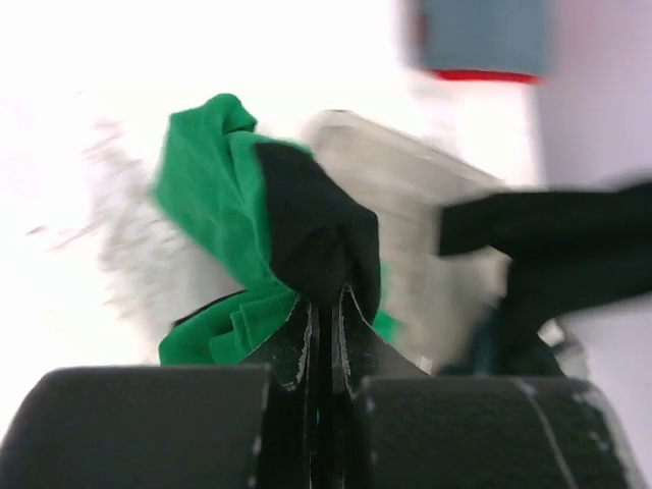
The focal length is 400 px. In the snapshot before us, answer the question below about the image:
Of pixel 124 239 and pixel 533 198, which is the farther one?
pixel 533 198

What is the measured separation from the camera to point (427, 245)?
58.2cm

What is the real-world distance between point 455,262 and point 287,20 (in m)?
0.408

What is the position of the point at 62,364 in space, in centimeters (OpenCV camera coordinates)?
(-24.5, 10.7, 35.9)

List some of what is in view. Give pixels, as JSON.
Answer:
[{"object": "black cloth", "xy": [317, 229]}]

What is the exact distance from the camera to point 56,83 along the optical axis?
0.363 m

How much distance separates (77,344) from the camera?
1.197 feet

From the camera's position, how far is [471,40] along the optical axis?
0.533 metres

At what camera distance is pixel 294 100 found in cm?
48.4

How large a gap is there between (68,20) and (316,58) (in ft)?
0.865

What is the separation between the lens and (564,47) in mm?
720

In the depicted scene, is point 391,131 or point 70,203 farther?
point 391,131

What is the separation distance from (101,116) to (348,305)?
37.3 centimetres

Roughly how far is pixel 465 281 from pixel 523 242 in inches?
6.12

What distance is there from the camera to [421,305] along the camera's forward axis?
57.3 cm

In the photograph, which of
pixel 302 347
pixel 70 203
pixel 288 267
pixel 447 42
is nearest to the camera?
pixel 302 347

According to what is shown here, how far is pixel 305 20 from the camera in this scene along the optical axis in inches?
19.47

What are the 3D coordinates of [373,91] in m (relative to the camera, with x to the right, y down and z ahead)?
(0.057, -0.212, 0.543)
